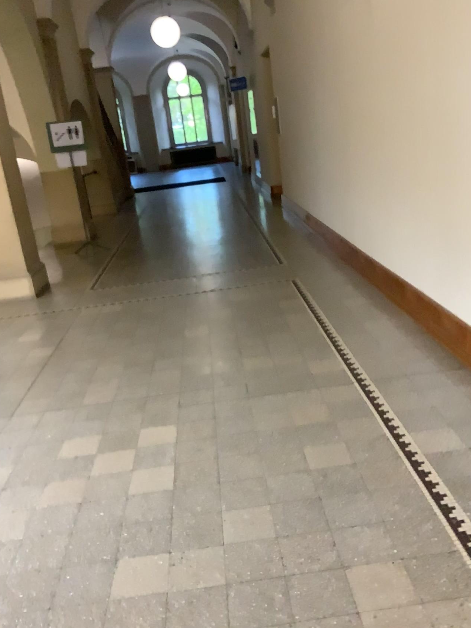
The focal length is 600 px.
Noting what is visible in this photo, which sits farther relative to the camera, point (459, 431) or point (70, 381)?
point (70, 381)

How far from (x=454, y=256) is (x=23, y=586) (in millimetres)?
2728

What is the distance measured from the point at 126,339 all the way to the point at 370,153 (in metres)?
2.43

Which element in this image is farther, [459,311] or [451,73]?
[459,311]

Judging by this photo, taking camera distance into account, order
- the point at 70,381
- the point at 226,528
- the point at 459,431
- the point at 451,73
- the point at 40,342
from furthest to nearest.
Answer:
the point at 40,342 > the point at 70,381 > the point at 451,73 > the point at 459,431 > the point at 226,528

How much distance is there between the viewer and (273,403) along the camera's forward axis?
325 cm

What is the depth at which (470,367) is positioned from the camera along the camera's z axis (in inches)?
128

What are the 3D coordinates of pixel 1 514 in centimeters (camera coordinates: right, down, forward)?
(-100, 86, 255)

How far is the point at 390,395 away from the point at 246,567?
140cm

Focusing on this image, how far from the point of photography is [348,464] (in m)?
2.61

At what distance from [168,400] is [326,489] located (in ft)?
4.17

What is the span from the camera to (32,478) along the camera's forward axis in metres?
2.80

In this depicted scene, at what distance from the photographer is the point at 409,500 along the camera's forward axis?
91.5 inches

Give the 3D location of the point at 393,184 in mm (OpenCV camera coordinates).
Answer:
(1148, -946, 4342)

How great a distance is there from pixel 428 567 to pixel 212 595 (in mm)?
719

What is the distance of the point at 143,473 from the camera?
2736 mm

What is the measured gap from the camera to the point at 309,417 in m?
3.05

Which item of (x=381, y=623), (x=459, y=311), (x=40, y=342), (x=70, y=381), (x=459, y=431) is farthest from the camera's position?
(x=40, y=342)

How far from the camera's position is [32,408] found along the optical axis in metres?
3.56

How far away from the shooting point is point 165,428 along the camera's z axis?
10.3ft

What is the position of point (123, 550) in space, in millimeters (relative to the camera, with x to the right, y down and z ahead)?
(-418, 886, 2244)

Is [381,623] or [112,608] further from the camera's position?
[112,608]

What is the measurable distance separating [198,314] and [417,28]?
2.59m
